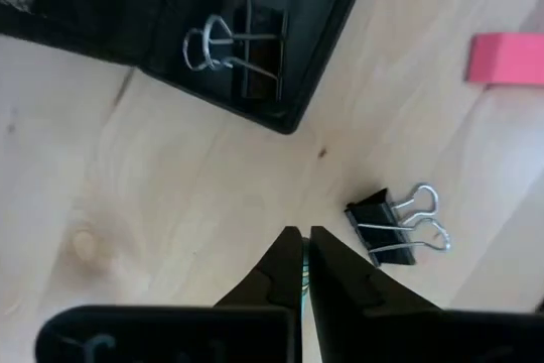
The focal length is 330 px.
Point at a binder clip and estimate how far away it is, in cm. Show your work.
Location: (383, 230)
Endpoints: (362, 242), (437, 210)
Size in the image = √((437 - 362)² + (242 - 210)²) = 82 px
Real size ≈ 4.2 cm
Distance from the camera = focal length × real size / size in the image = 330 × 4.2 / 82 = 16.9 cm
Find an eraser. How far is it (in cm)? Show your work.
Location: (537, 59)
Endpoints: (525, 84), (526, 33)
Size in the image = √((526 - 525)² + (84 - 33)²) = 51 px
Real size ≈ 2.1 cm
Distance from the camera = focal length × real size / size in the image = 330 × 2.1 / 51 = 13.6 cm
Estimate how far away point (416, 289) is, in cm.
17.5
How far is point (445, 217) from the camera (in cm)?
16.4
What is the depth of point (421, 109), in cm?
14.9
